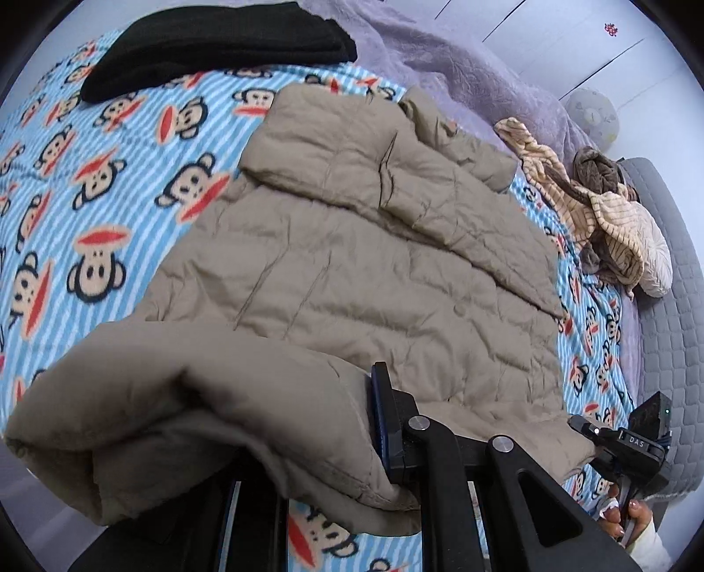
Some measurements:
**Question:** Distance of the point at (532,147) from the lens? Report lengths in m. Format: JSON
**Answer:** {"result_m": 0.544}

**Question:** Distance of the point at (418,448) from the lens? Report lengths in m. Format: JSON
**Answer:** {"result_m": 0.069}

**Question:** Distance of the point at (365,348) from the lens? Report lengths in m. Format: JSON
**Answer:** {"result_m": 0.211}

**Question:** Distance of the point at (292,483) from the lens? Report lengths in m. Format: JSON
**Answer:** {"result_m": 0.062}

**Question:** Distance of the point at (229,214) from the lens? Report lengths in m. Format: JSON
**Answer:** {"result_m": 0.207}

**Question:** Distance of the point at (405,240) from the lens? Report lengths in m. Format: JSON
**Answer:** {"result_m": 0.281}

